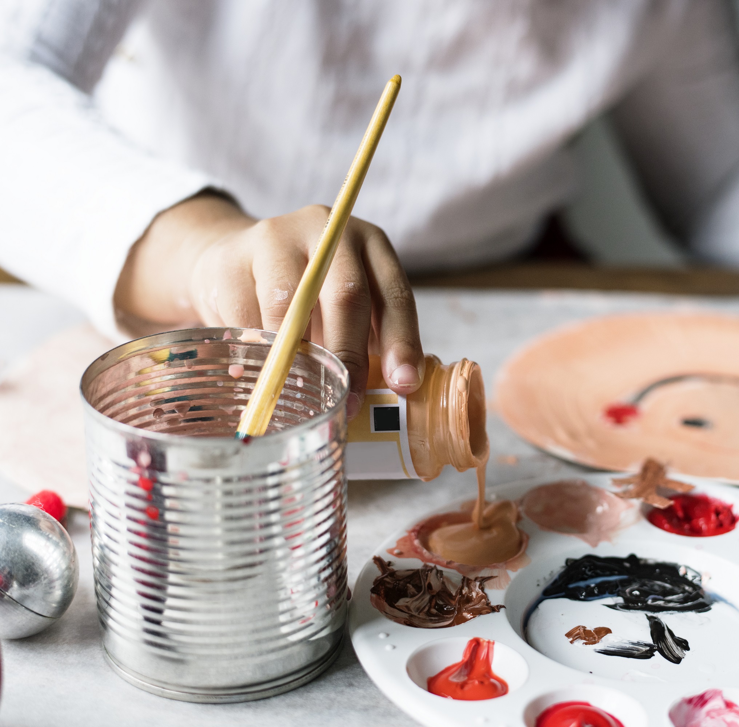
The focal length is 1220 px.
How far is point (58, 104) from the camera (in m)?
0.601
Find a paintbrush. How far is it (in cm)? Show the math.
Pixel: (312, 279)
Endpoints: (247, 436), (398, 75)
Apparent size = √((398 − 247)² + (436 − 75)²) = 391 px
Actual size ≈ 12.6 cm
Distance = focal length × actual size / apparent size = 1220 × 12.6 / 391 = 39.3 cm
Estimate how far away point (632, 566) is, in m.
0.461
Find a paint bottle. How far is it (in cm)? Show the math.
Pixel: (420, 425)
Endpoints: (346, 457), (483, 395)
Apparent size = √((483 − 346)² + (457 − 395)²) = 150 px
Actual size ≈ 5.4 cm
Distance = focal length × actual size / apparent size = 1220 × 5.4 / 150 = 43.9 cm
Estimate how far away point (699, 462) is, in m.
0.547
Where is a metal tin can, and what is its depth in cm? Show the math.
Pixel: (217, 514)
Endpoints: (199, 331), (232, 700)
Apparent size = √((232 − 199)² + (700 − 331)²) = 370 px
Actual size ≈ 11.6 cm
Distance = focal length × actual size / apparent size = 1220 × 11.6 / 370 = 38.2 cm
